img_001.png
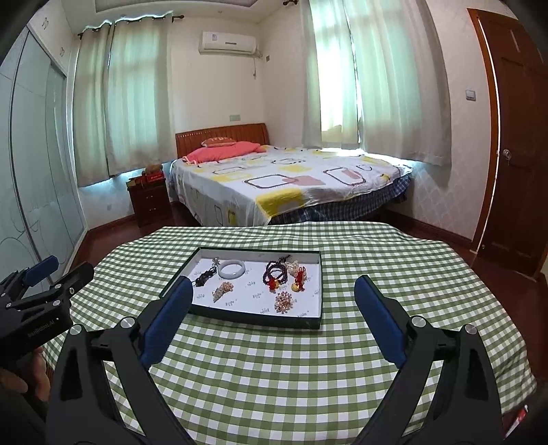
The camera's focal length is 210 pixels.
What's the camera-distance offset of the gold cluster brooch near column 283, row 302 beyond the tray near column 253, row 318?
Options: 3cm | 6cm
6cm
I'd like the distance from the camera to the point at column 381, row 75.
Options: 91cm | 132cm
132cm
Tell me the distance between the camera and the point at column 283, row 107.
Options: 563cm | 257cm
257cm
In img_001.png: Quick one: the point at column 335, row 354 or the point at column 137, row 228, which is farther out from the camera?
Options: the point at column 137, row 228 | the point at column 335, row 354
the point at column 137, row 228
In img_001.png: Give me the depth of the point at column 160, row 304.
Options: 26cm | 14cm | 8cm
8cm
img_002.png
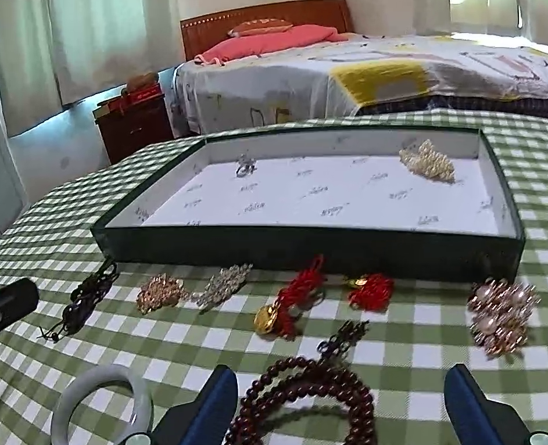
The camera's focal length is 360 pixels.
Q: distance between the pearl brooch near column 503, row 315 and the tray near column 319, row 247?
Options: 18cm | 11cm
11cm
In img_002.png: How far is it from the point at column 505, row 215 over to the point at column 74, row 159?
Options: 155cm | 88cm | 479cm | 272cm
272cm
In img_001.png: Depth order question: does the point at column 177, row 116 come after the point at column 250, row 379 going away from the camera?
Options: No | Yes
Yes
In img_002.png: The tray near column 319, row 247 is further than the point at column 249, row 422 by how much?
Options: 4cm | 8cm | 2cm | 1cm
8cm
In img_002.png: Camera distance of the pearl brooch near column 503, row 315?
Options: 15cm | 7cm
15cm
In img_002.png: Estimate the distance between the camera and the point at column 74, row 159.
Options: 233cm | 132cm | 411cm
233cm
